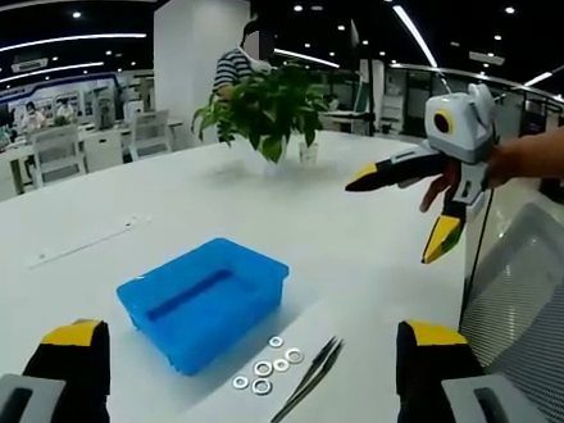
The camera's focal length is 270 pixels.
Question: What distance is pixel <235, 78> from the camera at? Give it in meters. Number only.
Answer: 1.461

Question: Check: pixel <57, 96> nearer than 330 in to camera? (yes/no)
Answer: Yes

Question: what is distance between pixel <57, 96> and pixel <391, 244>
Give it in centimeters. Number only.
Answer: 670.7

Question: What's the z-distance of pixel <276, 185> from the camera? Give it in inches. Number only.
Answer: 29.3

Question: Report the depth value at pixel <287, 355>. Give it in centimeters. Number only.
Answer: 25.1

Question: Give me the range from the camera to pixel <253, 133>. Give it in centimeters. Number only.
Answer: 70.2

